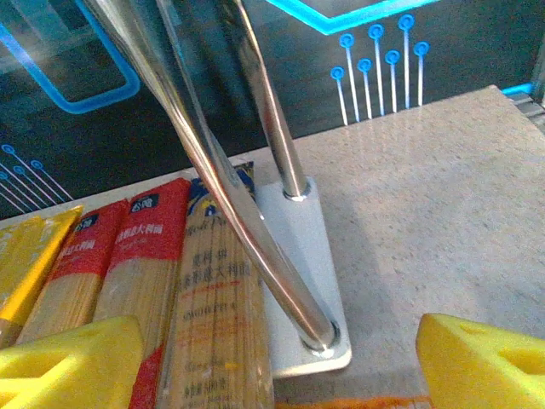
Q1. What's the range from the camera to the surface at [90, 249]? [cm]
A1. 34.6 cm

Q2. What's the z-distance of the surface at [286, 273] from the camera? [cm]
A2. 17.7 cm

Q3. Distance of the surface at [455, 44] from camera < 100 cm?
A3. Yes

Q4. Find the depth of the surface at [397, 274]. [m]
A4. 0.334 m

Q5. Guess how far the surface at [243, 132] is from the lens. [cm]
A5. 51.4 cm

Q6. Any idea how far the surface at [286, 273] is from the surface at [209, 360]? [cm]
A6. 10.7 cm

